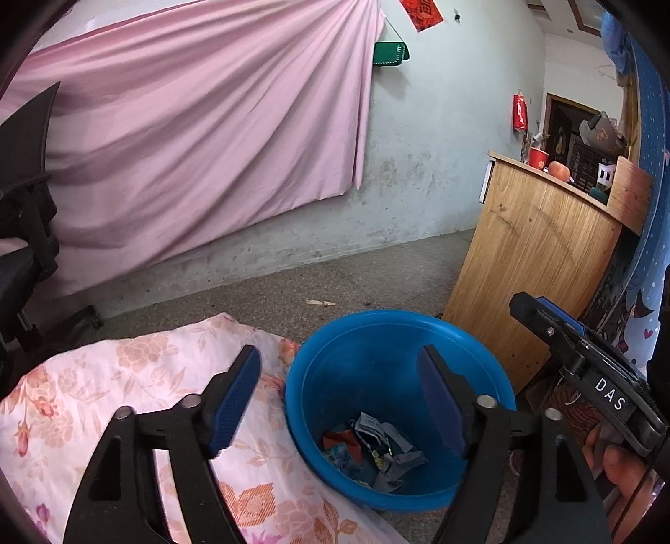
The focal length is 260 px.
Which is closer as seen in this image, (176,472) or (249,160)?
(176,472)

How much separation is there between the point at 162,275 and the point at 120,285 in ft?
0.674

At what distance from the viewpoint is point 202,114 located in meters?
0.639

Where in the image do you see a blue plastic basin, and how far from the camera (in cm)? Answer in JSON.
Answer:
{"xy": [335, 352], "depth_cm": 33.5}

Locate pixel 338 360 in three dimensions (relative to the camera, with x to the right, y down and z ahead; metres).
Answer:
(0.002, 0.108, 0.345)

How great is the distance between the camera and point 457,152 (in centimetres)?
151.4

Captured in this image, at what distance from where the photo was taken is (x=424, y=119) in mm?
1212

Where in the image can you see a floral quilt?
(126, 398)

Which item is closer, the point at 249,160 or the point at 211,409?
the point at 211,409

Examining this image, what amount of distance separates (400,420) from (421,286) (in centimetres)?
92.2

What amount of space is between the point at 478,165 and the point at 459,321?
1.627 meters

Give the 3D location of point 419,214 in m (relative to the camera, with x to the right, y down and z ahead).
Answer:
(0.552, -0.449, 1.611)

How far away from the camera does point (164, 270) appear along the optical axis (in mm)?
892

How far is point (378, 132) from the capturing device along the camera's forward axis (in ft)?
3.660

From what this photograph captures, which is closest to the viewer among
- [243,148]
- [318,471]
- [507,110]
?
[318,471]

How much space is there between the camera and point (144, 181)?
632 millimetres

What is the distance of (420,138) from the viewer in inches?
49.93

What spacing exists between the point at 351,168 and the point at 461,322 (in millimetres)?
776

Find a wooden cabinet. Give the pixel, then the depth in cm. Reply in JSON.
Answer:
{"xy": [532, 260], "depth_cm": 52.9}

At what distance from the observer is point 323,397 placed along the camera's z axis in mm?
343
